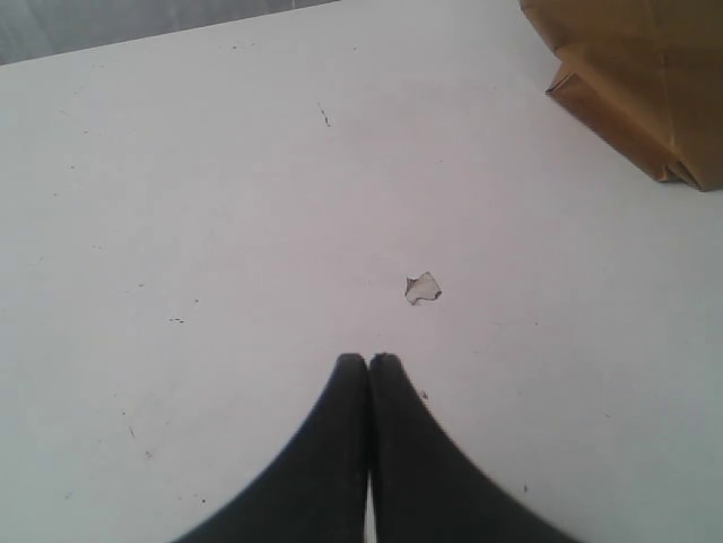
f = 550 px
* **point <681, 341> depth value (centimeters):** 28.7
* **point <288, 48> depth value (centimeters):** 61.8
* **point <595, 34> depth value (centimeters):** 35.9
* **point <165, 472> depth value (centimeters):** 25.8
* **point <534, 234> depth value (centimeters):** 35.7
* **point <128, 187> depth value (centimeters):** 44.2
